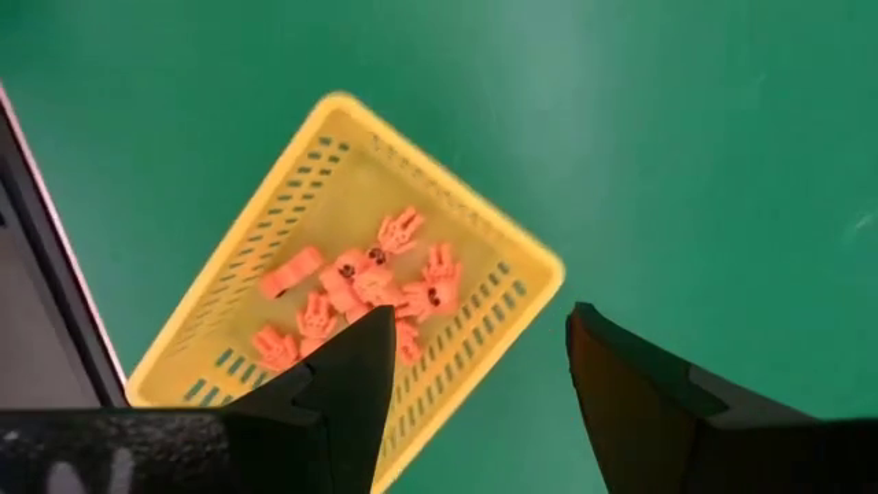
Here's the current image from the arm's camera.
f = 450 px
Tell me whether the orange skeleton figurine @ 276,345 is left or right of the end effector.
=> left
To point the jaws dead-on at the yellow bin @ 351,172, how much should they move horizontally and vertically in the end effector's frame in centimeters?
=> 5.3 centimeters to the left; 1.6 centimeters up
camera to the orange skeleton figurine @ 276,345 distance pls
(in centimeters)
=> 22.2 centimeters
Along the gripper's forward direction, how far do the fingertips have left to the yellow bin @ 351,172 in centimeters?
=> 11.3 centimeters
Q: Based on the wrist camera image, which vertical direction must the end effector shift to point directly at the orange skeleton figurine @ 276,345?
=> down
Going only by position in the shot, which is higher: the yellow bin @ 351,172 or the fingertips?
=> the yellow bin @ 351,172
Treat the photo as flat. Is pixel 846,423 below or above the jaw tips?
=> below
